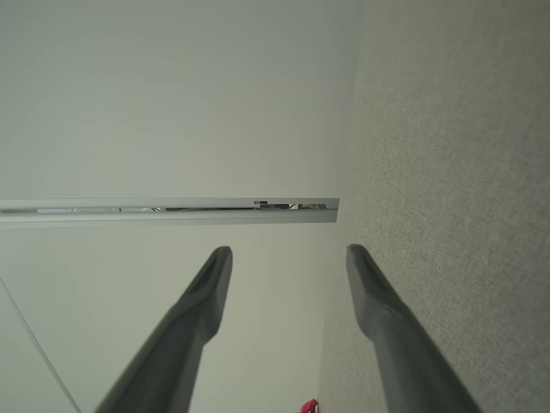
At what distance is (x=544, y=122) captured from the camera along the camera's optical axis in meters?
0.11

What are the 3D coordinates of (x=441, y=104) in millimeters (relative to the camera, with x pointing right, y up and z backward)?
(99, 61, -168)

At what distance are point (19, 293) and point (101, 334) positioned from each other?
0.21 meters

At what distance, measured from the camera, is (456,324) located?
0.472 feet

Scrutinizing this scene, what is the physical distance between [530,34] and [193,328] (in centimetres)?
16.6

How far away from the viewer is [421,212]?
0.18 meters

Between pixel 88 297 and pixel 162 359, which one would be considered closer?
pixel 162 359

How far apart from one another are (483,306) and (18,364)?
1.07 m

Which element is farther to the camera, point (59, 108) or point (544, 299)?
point (59, 108)

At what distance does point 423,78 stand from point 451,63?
30 millimetres

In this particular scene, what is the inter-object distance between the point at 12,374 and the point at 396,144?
3.589 ft

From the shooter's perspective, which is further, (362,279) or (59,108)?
(59,108)

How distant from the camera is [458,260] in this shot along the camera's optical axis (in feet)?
0.48

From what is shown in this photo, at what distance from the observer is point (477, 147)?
0.452 ft

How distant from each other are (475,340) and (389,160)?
5.74 inches

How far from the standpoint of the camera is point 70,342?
72.8 centimetres

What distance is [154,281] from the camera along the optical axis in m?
0.69

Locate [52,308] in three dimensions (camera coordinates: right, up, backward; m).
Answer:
(-0.556, -0.254, -0.697)

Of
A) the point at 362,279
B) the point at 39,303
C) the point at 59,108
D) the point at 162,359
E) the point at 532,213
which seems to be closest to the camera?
the point at 162,359

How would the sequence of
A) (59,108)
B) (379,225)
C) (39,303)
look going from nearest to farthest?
(379,225), (59,108), (39,303)

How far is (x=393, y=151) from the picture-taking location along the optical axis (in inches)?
8.95

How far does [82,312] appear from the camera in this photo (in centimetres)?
70.8

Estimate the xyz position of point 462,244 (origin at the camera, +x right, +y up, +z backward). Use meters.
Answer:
(0.099, -0.020, -0.144)
